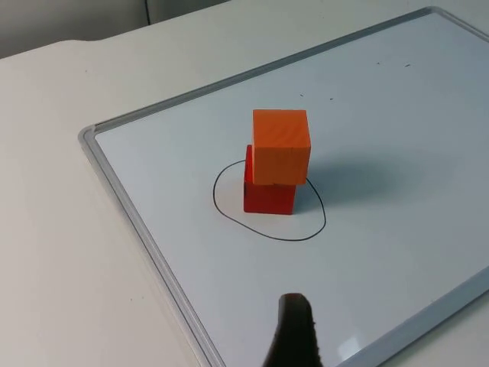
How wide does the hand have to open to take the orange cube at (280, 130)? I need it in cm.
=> 5
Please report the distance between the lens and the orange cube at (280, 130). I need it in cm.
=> 41
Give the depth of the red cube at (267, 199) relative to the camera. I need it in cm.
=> 46
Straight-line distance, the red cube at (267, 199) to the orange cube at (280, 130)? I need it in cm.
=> 8
